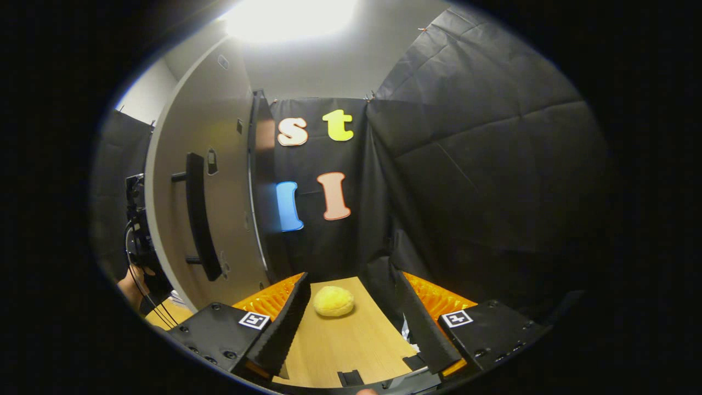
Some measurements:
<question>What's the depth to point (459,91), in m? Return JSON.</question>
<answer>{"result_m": 0.327}</answer>
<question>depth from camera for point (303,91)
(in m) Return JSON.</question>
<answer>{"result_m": 1.032}</answer>
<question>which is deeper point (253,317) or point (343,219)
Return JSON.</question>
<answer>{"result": "point (343,219)"}</answer>
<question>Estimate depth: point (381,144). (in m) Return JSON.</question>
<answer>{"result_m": 0.979}</answer>
